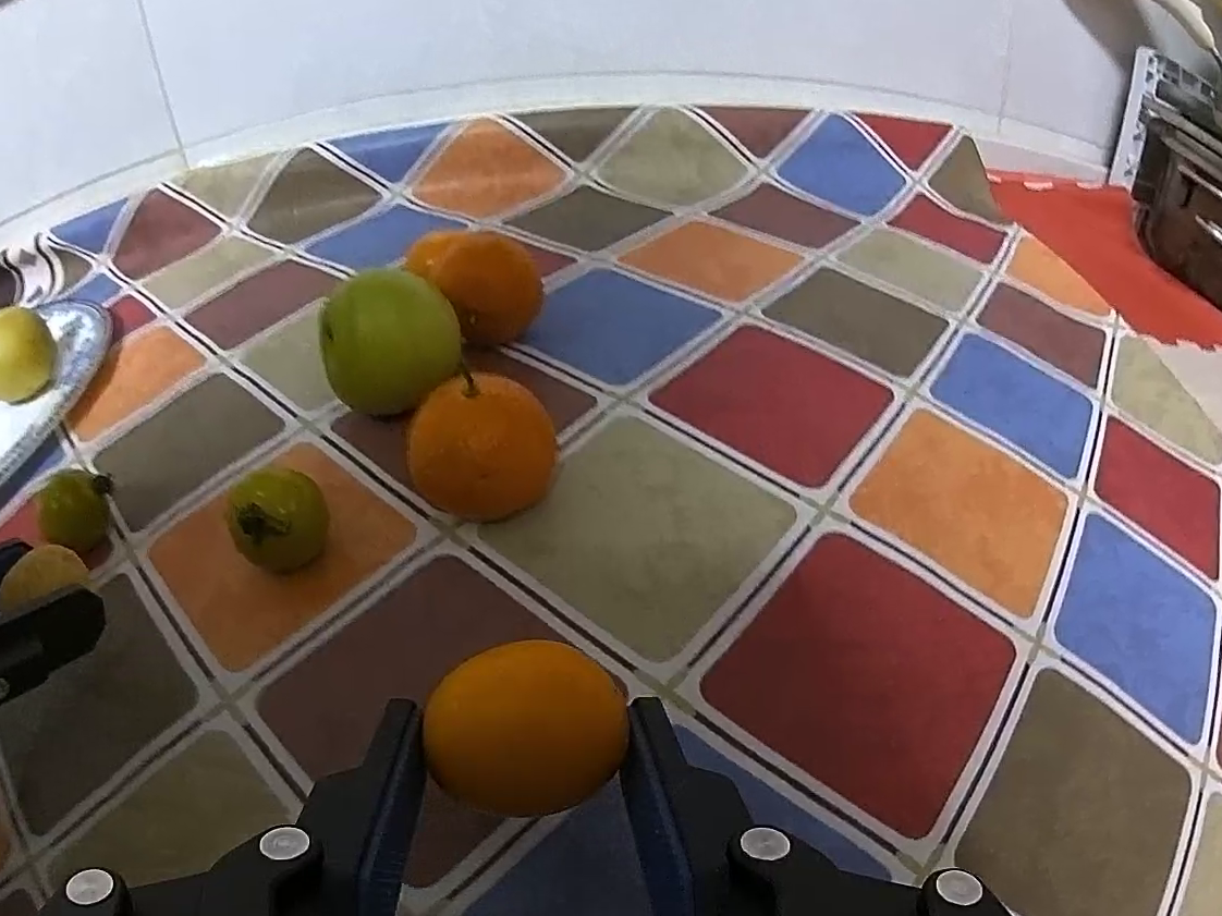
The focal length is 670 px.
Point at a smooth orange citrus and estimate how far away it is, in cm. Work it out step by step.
Pixel: (527, 727)
Edges: (424, 728), (626, 728)
Size in pixels = 626 - 424 = 202 px
Physical size ≈ 3.3 cm
Distance from the camera = focal length * physical size / size in pixels = 670 * 3.3 / 202 = 10.9 cm
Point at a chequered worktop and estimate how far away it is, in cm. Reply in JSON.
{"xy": [852, 659], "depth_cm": 15.2}
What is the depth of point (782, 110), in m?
0.33
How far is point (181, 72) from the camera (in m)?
0.31
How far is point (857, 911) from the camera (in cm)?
6.3
